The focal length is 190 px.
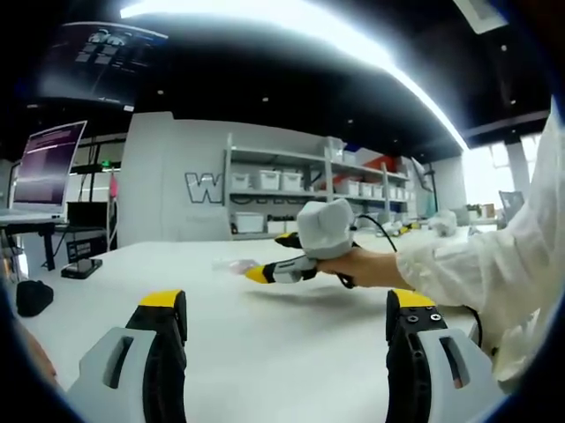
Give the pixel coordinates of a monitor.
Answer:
[48,163]

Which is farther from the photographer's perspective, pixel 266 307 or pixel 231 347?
pixel 266 307

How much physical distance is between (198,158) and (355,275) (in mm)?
2952

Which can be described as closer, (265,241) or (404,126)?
(265,241)

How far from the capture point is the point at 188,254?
2.189 ft

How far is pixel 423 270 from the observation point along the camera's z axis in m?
0.193

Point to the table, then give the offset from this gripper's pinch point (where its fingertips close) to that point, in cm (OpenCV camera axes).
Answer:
(265, 344), offset (-2.1, 10.0, 5.2)

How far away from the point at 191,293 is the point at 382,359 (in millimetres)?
334

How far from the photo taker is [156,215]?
91.25 inches

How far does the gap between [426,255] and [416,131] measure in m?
4.412

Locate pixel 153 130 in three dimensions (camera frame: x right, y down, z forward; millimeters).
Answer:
(-2232, -1384, 2326)

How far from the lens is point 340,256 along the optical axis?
0.254 m

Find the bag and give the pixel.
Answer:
[234,263]

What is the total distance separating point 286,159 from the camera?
2.623 meters

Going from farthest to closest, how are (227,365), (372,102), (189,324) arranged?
(372,102) → (189,324) → (227,365)

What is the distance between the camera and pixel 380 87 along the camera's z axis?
7.200ft

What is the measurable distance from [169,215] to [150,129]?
154.8cm

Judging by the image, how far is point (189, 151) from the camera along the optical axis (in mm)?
2567

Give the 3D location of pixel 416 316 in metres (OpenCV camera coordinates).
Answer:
(0.064, 0.051, 0.064)

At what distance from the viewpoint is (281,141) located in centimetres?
317.4

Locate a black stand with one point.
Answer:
[81, 266]
